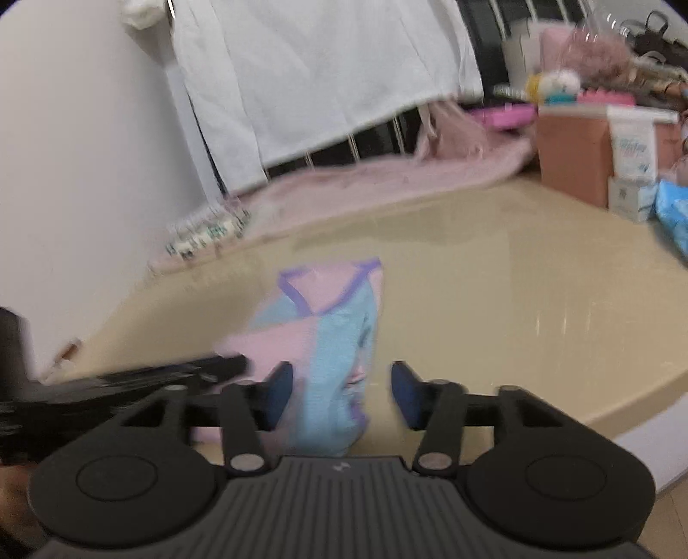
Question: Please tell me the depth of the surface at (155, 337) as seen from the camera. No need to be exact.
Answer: 37 cm

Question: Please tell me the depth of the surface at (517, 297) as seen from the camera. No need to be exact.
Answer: 24 cm

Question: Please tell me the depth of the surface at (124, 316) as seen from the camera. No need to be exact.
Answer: 48 cm

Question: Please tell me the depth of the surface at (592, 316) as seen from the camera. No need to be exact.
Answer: 19 cm

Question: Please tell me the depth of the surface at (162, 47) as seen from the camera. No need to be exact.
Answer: 70 cm

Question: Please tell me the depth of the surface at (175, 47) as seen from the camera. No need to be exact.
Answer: 59 cm

